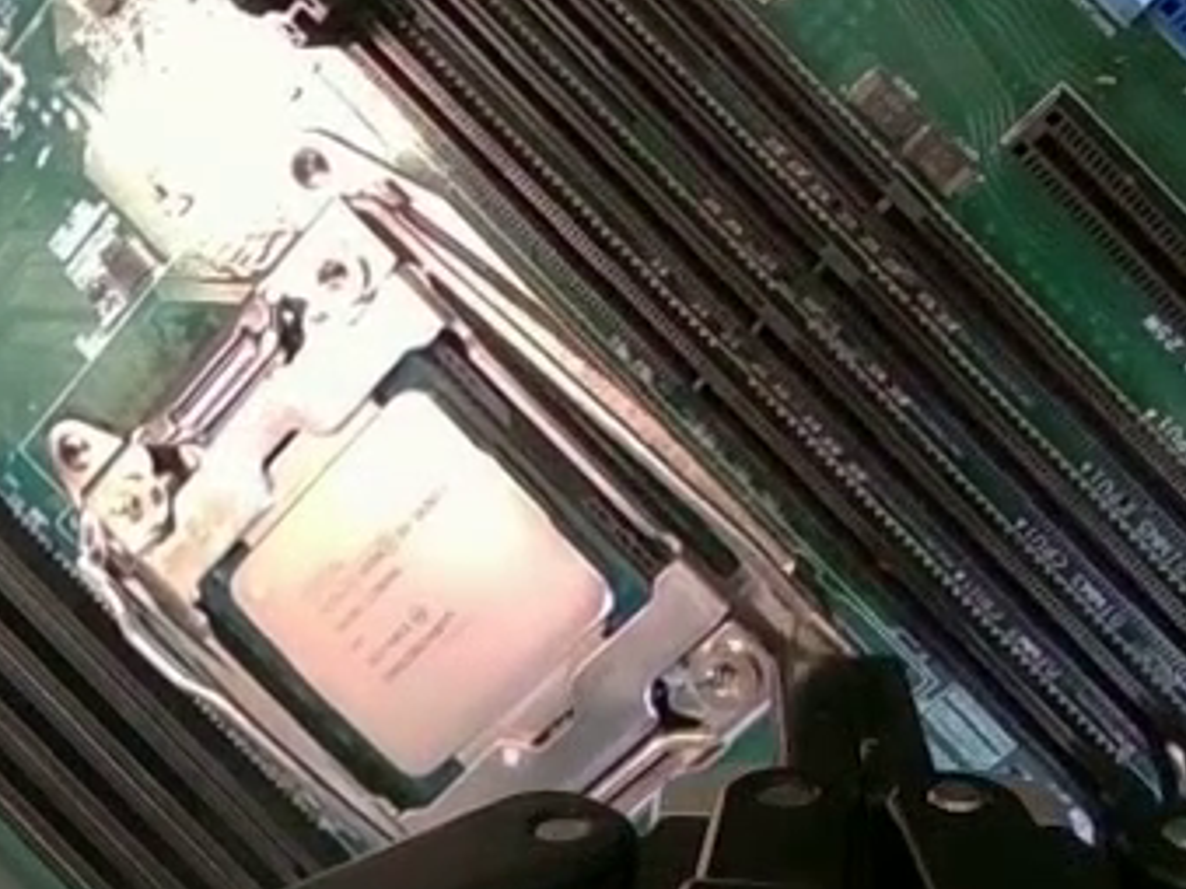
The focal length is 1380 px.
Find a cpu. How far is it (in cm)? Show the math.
Location: (428, 575)
Endpoints: (317, 488), (522, 694)
Apparent span = √((522 - 317)² + (694 - 488)²) = 291 px
True span ≈ 3.7 cm
Distance = focal length · true span / apparent span = 1380 · 3.7 / 291 = 17.5 cm
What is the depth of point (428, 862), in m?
0.10
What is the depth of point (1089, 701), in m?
0.16
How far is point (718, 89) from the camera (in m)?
0.16
